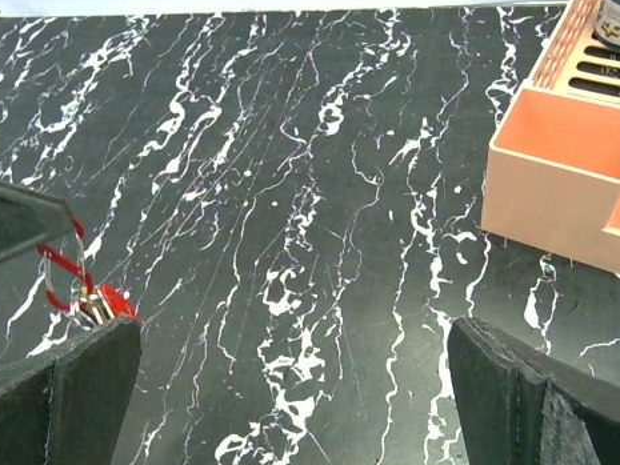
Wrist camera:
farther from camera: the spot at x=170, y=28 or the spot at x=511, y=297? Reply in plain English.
Looking at the spot at x=170, y=28 and the spot at x=511, y=297, the one further back is the spot at x=170, y=28.
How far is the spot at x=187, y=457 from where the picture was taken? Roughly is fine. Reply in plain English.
The image puts the spot at x=187, y=457 at a depth of 0.34 m.
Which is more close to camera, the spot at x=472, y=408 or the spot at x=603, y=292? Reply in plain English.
Looking at the spot at x=472, y=408 and the spot at x=603, y=292, what sits nearer the lens is the spot at x=472, y=408.
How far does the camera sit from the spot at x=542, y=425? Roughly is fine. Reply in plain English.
The spot at x=542, y=425 sits 0.09 m from the camera.
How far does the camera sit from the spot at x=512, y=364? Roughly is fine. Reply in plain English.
The depth at the spot at x=512, y=364 is 0.10 m.
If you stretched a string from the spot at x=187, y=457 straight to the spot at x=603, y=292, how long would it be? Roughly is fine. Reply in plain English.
Going straight from the spot at x=187, y=457 to the spot at x=603, y=292 covers 0.31 m.
